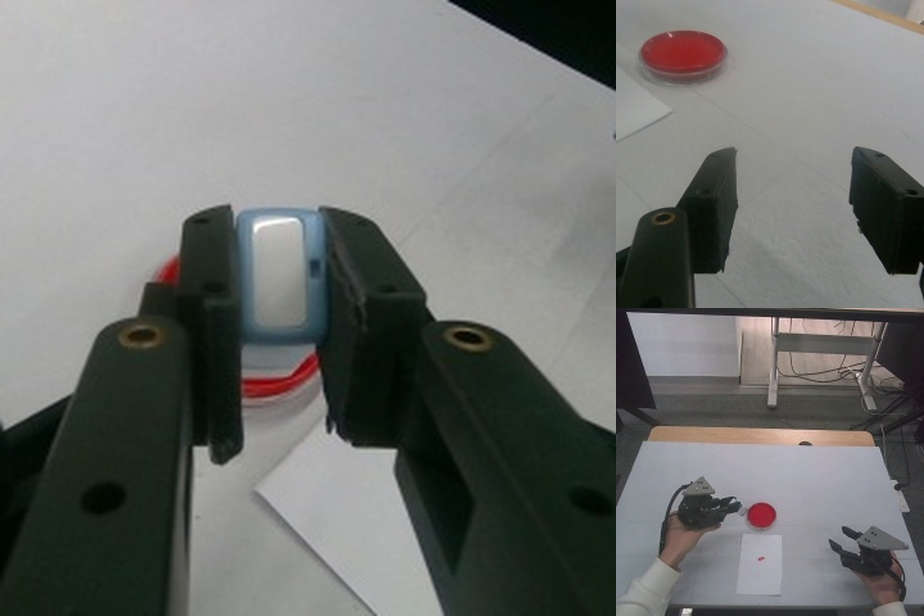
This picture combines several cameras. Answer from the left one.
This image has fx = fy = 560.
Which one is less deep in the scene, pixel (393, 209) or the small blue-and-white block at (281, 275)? It looks like the small blue-and-white block at (281, 275) is nearer.
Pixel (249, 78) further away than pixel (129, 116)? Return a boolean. true
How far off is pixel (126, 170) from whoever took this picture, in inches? About 10.6 inches from the camera.
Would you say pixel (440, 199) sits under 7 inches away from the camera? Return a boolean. false
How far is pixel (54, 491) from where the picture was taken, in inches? Roughly 2.0 inches from the viewpoint.
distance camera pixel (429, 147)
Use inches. Around 14.0 inches.
